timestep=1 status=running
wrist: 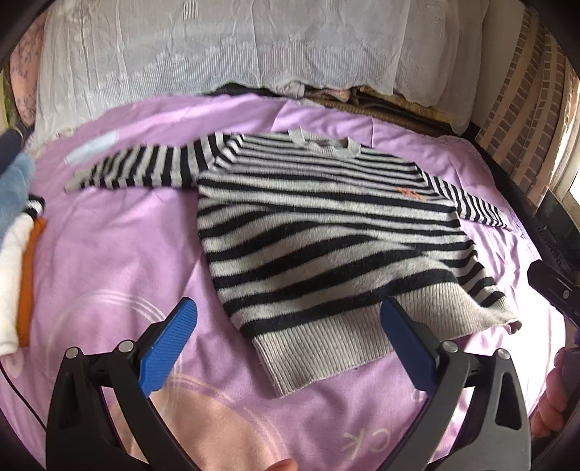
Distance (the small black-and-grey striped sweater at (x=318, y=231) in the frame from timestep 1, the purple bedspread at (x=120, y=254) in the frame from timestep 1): 22 cm.
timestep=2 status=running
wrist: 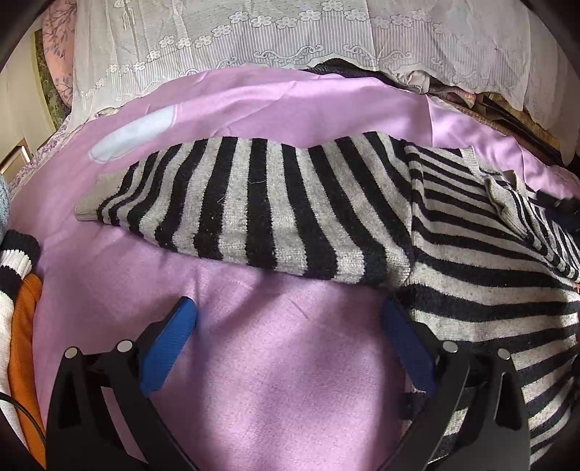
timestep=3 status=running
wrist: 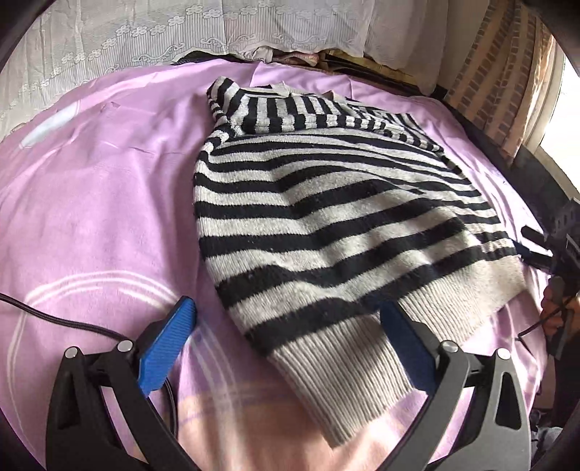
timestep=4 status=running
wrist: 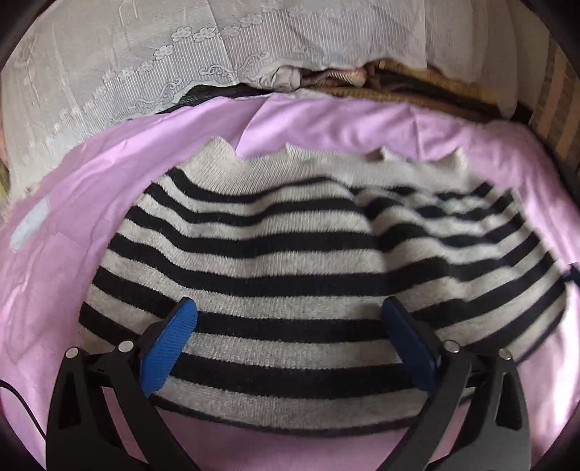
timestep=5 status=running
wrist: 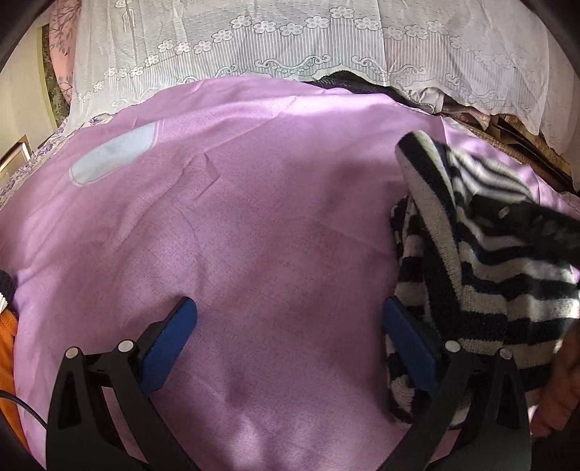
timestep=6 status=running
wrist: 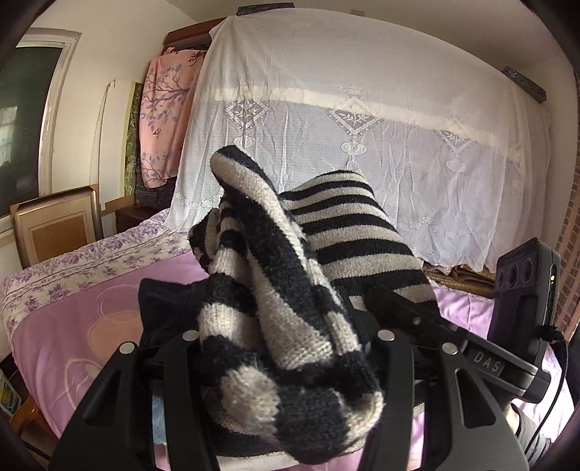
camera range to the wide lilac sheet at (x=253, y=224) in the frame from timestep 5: 14 cm.
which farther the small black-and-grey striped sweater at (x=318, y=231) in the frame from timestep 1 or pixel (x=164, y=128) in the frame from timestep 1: Pixel (x=164, y=128) in the frame from timestep 1.
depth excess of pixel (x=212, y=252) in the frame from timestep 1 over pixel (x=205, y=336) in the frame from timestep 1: 5 cm.
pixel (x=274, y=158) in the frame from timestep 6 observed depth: 87 cm.
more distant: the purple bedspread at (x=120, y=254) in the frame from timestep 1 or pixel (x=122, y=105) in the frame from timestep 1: Pixel (x=122, y=105) in the frame from timestep 1.
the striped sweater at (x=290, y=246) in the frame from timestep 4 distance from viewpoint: 14 cm.
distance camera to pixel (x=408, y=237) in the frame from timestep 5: 12 cm.
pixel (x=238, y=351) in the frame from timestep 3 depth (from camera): 10 cm.
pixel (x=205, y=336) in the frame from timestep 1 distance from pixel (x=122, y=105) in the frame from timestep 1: 79 cm.
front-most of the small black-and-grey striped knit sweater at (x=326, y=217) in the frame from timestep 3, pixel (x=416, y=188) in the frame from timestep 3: The small black-and-grey striped knit sweater at (x=326, y=217) in the frame from timestep 3.
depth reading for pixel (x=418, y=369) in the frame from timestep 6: 6 cm.
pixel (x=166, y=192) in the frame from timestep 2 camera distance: 14 cm.
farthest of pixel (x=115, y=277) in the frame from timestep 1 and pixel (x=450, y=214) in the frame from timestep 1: Pixel (x=450, y=214) in the frame from timestep 1.
